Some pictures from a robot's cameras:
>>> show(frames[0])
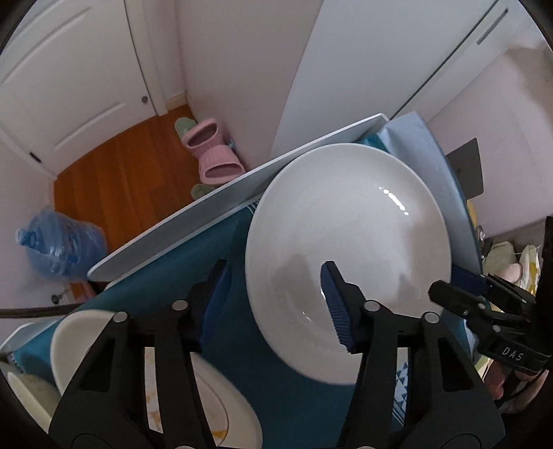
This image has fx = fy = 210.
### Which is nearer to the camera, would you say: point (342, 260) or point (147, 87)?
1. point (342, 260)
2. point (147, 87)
1

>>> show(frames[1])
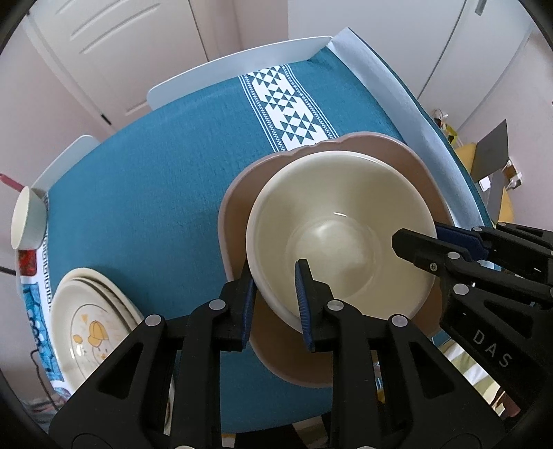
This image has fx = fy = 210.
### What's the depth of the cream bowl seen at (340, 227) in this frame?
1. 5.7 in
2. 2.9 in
1

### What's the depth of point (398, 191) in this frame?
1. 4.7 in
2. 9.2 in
1

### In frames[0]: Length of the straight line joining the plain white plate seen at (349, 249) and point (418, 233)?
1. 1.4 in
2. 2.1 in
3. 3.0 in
3

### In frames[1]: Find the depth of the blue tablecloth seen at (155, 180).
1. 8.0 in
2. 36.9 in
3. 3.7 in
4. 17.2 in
1

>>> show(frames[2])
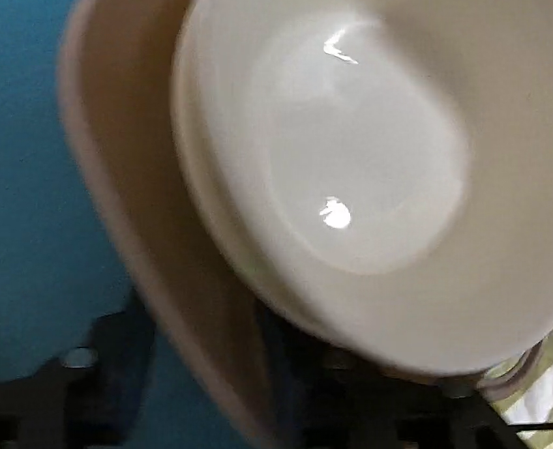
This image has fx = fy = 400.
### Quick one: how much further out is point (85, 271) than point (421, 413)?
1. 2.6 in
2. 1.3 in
2

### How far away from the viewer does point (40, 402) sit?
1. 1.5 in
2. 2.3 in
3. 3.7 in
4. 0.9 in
2

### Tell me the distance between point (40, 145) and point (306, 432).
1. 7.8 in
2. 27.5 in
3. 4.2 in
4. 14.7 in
3

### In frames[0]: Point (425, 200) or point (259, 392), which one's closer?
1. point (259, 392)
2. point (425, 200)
1

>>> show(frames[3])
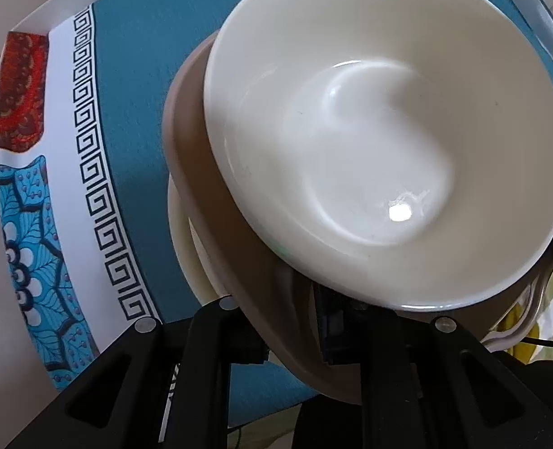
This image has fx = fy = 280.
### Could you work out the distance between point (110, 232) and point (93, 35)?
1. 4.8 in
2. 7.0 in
2

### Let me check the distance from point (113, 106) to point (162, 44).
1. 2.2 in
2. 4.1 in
1

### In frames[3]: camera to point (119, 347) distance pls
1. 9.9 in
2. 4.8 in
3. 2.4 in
3

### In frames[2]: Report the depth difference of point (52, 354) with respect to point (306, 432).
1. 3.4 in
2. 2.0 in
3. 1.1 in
3

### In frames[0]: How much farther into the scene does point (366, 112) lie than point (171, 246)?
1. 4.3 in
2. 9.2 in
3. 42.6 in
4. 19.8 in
2

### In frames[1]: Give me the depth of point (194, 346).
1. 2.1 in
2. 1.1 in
1

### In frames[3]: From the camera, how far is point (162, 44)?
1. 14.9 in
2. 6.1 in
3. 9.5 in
2

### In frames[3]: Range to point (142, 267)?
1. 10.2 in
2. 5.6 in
2

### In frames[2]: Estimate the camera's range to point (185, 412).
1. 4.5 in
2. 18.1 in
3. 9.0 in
1

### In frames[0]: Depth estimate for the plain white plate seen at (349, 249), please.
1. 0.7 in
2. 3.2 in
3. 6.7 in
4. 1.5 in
3

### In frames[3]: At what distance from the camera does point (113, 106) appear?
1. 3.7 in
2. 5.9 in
2

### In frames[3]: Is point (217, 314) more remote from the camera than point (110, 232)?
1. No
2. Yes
1

